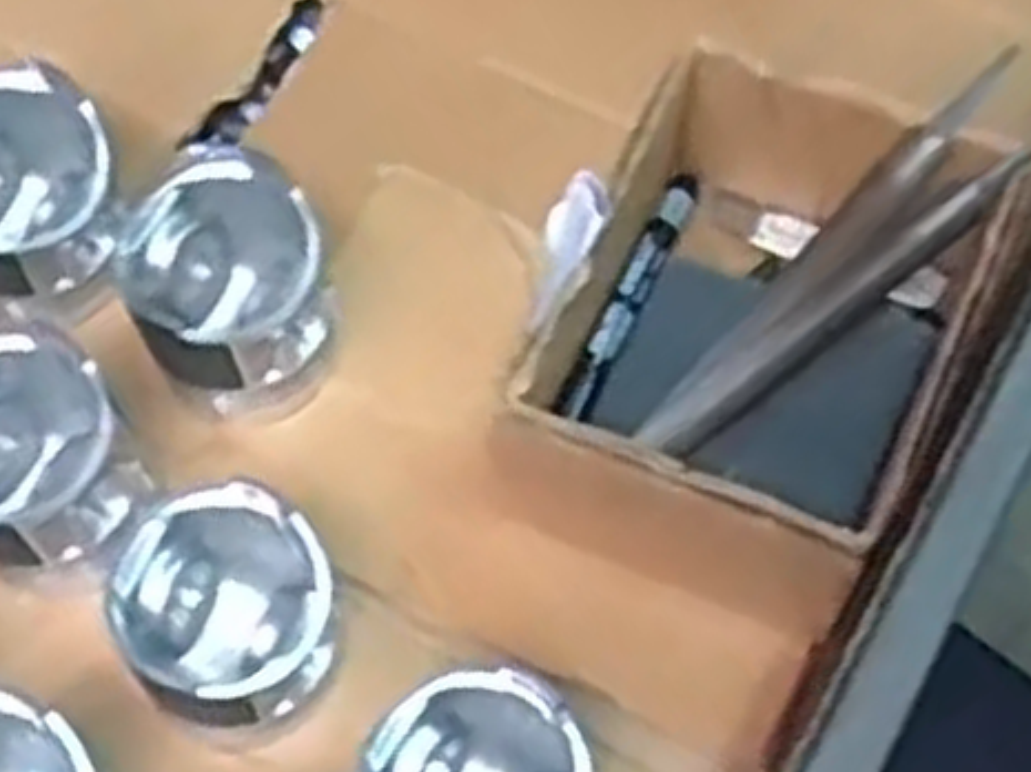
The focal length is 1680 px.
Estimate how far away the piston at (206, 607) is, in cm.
66.5
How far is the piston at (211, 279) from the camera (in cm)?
71.3
